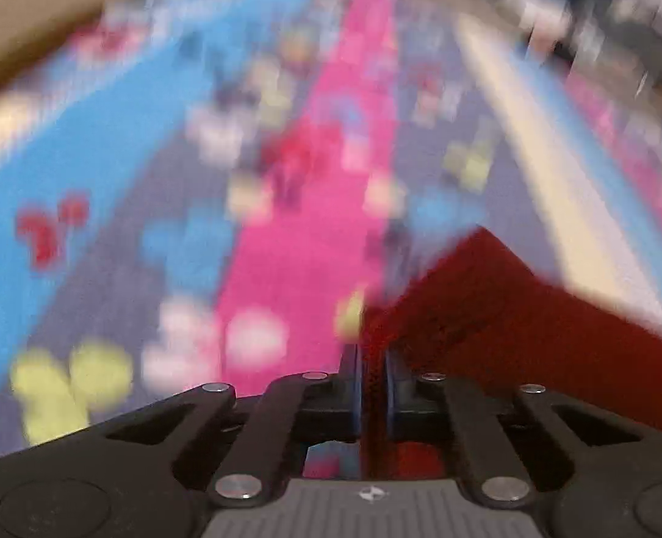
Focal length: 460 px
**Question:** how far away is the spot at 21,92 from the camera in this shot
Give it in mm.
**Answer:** Roughly 345 mm.

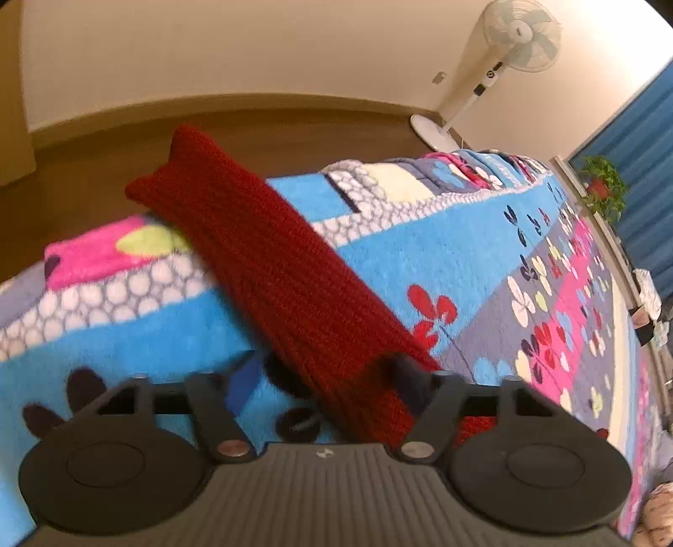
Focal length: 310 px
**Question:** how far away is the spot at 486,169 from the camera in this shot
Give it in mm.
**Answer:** Roughly 512 mm.

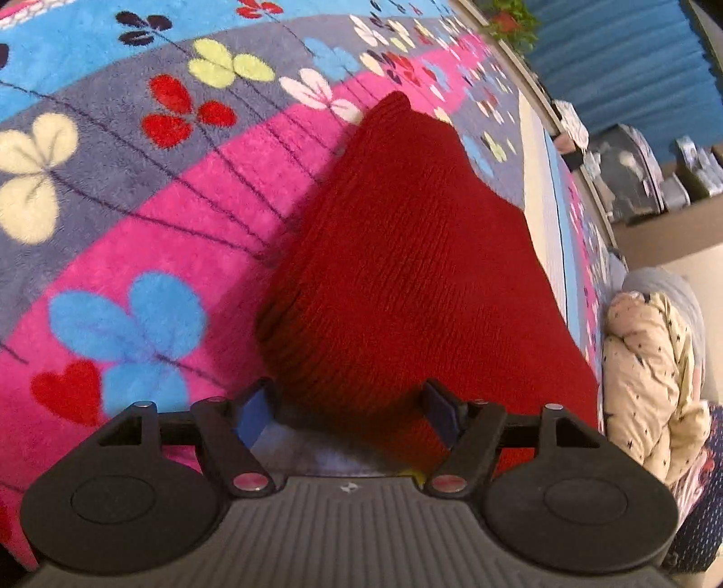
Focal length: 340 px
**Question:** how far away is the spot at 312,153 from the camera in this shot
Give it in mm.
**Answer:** Roughly 212 mm.

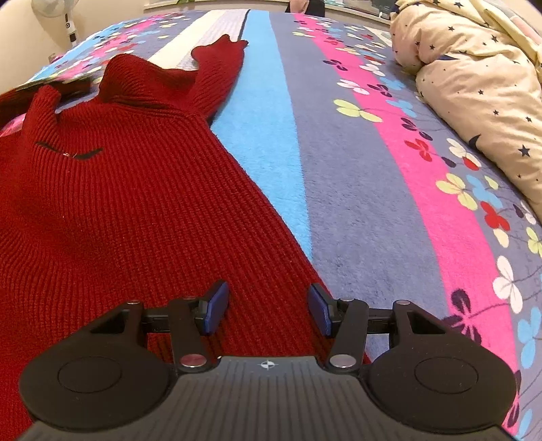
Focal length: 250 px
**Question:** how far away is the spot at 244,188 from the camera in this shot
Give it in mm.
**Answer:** Roughly 175 mm.

